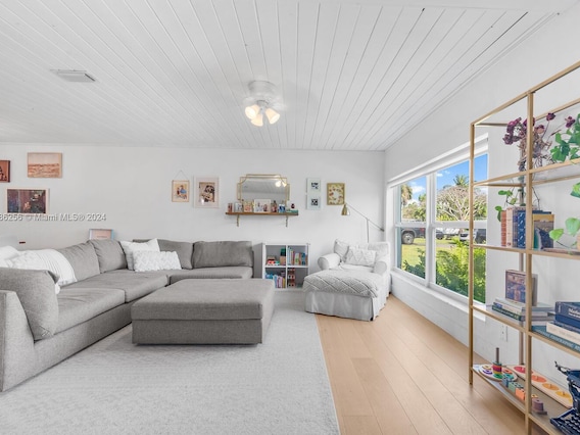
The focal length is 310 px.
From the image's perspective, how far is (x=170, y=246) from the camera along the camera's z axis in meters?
4.99

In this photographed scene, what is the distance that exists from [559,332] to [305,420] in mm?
1323

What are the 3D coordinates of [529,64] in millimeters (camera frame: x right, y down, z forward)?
(1615, -1028, 2044)

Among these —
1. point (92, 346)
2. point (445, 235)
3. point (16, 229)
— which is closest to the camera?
point (92, 346)

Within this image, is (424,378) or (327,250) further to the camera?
(327,250)

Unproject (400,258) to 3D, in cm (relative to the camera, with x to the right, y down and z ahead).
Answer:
(180, 67, 502)

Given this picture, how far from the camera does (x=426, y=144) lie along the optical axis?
3.61 meters

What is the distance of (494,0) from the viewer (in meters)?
1.69

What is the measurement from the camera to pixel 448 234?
11.6 ft

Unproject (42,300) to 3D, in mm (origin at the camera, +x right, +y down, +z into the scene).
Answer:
(-1672, 563, 2201)

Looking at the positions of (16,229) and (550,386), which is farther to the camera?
(16,229)

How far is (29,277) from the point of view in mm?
2180

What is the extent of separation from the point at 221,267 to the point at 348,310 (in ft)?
7.18

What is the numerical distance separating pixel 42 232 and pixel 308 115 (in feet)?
15.9

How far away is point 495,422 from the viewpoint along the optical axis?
65.9 inches

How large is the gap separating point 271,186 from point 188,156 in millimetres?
1487

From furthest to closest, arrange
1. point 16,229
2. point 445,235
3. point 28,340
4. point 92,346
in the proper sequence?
point 16,229 → point 445,235 → point 92,346 → point 28,340

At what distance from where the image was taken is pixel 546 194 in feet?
6.26

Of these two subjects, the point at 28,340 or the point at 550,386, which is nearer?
the point at 550,386

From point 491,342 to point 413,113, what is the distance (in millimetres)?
2453

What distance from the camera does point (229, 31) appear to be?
6.84 feet

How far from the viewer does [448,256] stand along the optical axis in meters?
3.57

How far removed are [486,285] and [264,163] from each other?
12.6 feet
